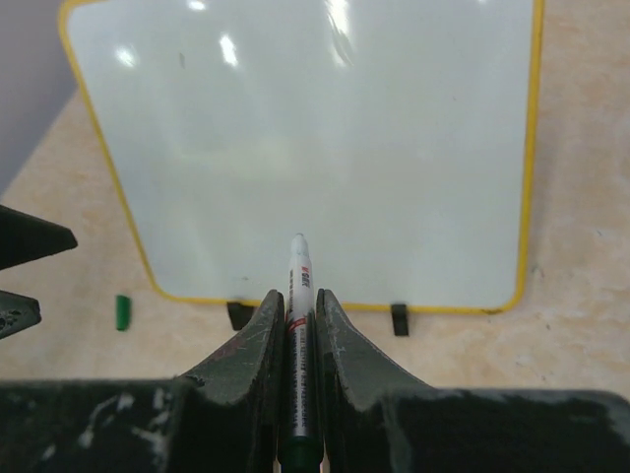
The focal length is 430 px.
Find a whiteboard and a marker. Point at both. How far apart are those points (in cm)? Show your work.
Whiteboard: at (319, 118), depth ≈ 29.8 cm
Marker: at (298, 439), depth ≈ 9.2 cm
Gap in the image plane ≈ 12.8 cm
Depth gap = 29.8 − 9.2 = 20.6 cm
Distance = √(gap in the image plane² + depth gap²) = √(12.8² + 20.6²) = 24.3 cm
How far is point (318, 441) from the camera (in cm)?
9.4
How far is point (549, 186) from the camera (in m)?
0.409
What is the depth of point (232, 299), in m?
0.415
